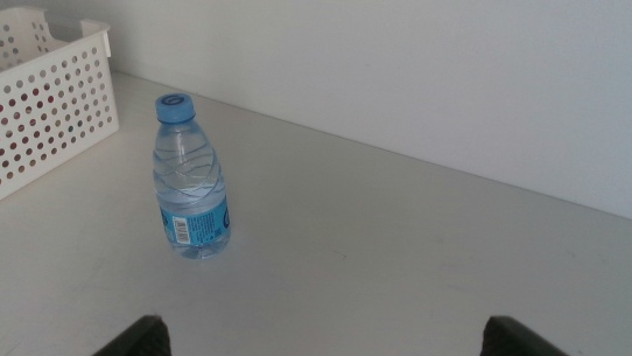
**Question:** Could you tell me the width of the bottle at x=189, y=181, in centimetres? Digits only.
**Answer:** 6.4

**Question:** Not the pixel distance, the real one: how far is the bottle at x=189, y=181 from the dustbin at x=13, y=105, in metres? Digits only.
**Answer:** 0.258

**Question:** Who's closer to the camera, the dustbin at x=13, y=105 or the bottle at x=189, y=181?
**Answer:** bottle

